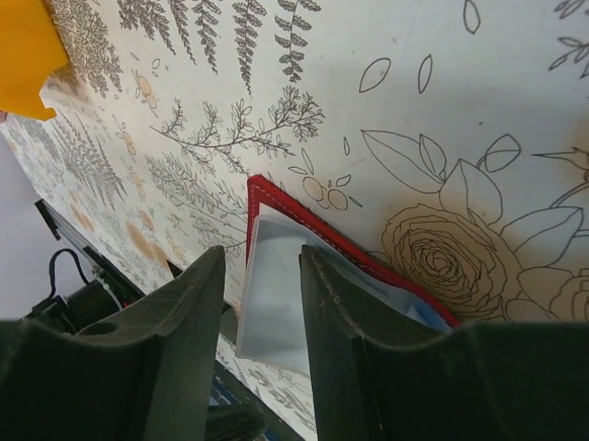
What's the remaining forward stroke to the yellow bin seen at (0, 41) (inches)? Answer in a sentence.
The forward distance from the fingertips along the approach axis to the yellow bin seen at (0, 41) is 4.8 inches.
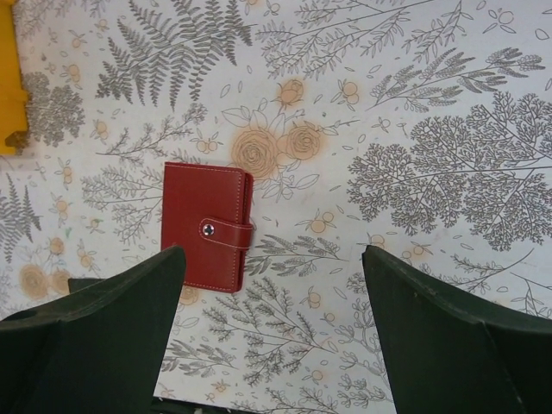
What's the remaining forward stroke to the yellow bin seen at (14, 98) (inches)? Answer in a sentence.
The forward distance from the fingertips along the approach axis to the yellow bin seen at (14, 98) is 8.1 inches.
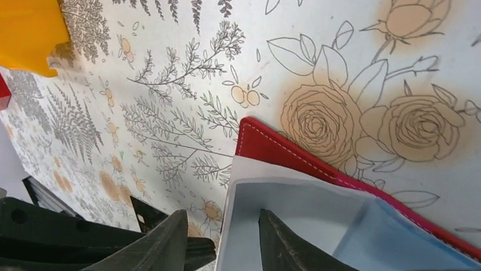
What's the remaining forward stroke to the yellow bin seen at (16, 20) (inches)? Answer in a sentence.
The forward distance from the fingertips along the approach axis to the yellow bin seen at (16, 20) is 6.3 inches.
